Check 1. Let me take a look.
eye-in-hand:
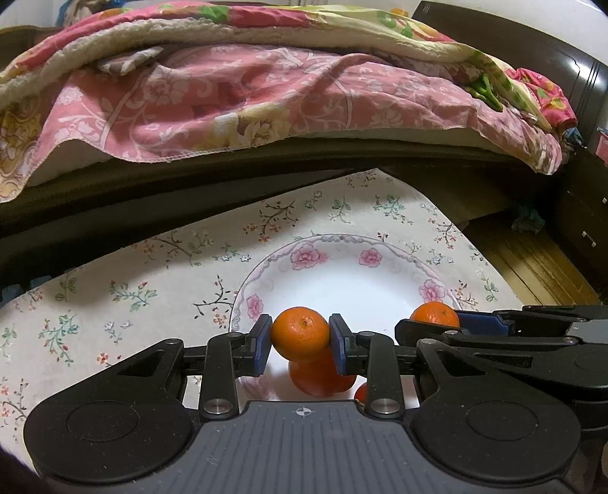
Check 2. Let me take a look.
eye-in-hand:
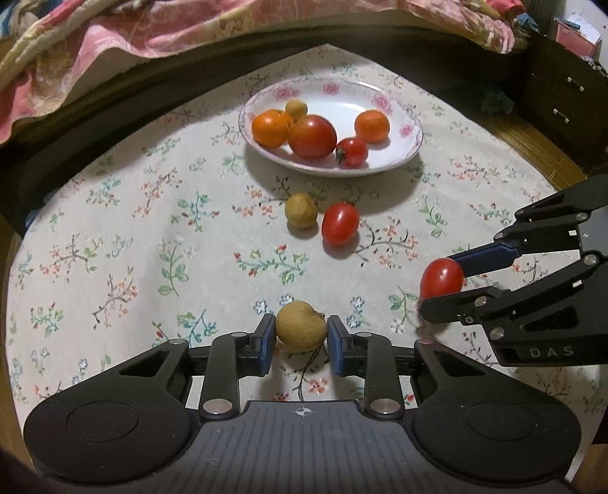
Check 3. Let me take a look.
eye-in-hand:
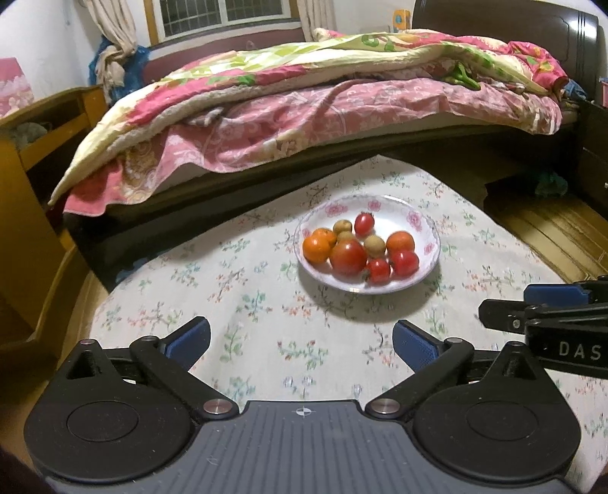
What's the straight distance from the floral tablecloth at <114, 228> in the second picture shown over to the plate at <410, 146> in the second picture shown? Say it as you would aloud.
Eleven inches
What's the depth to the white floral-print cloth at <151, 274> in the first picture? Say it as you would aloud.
Nine inches
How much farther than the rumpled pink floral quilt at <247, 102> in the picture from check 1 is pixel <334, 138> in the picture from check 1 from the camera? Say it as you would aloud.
Three inches
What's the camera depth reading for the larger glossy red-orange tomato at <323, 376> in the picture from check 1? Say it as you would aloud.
Six inches
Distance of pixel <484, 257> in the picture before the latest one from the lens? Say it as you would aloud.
Six inches
